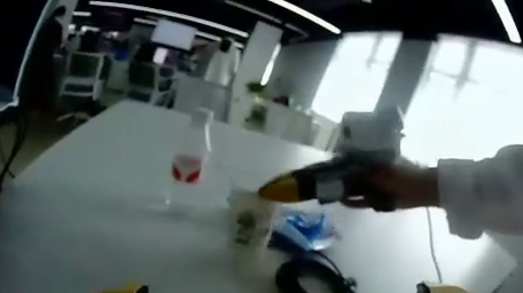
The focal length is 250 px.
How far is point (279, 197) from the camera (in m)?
0.287
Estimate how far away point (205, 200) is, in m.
0.460
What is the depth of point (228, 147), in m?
0.833
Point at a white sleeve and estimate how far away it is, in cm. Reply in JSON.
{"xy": [474, 196], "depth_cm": 24.2}
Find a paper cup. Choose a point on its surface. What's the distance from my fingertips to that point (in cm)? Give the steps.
Where the fingertips would meet: pixel (270, 278), depth ~ 12.4 cm
Paper cup: pixel (251, 213), depth ~ 30.2 cm
Ahead = object depth - fingertip depth = 30.2 - 12.4 = 17.8 cm
Right of the fingertips ~ -2.6 cm
Down from the fingertips ~ -1.4 cm
Straight-line distance = sqrt(ahead**2 + right**2 + down**2) = sqrt(17.8**2 + (-2.6)**2 + (-1.4)**2) = 18.0 cm
